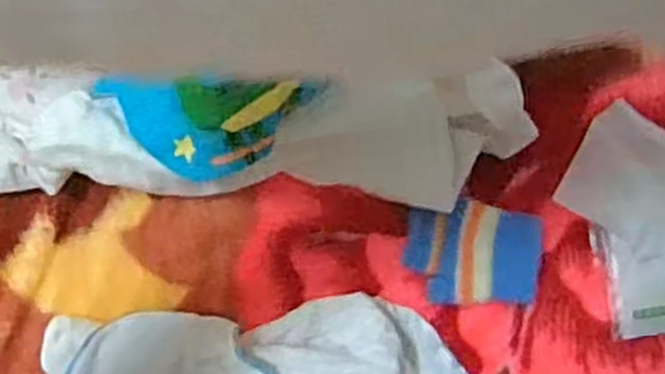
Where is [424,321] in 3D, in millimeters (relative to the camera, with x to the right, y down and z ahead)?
(54, 79, 490)

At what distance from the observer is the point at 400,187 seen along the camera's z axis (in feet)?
1.61

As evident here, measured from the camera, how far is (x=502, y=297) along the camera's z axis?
0.49 meters

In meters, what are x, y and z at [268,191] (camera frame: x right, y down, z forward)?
(-0.036, 0.003, 0.482)

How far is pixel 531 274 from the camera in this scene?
0.50 metres

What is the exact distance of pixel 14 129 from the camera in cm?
44.9

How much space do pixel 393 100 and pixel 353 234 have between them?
8.0 centimetres

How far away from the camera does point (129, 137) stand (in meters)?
0.43

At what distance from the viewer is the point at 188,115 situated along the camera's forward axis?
0.42m

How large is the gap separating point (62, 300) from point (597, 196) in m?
0.32

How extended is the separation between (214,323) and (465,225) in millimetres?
158

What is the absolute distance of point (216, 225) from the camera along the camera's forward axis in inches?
18.89

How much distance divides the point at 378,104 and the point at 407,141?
1.06 inches

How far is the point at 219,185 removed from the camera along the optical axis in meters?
0.48

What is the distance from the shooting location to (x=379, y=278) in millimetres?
494

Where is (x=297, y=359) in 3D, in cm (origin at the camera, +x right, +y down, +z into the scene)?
(-1.9, 9.4, 45.2)
